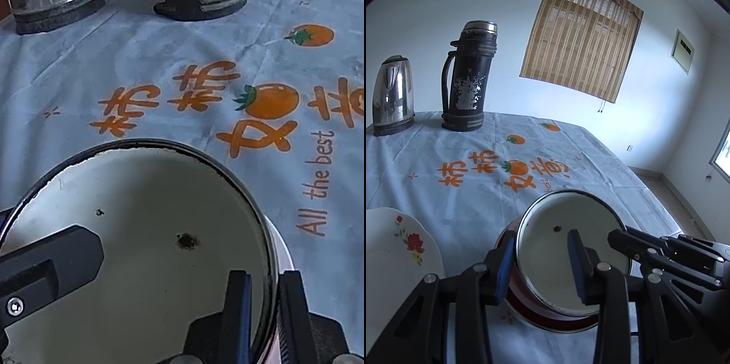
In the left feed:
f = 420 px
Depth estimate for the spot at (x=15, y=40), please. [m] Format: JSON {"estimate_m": 0.605}
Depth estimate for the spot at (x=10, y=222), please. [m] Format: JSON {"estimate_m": 0.151}
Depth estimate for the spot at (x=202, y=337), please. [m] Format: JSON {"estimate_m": 0.093}
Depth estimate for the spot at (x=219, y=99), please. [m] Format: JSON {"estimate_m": 0.364}
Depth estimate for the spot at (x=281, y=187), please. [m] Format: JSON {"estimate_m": 0.272}
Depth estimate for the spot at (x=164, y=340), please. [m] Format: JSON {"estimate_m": 0.155}
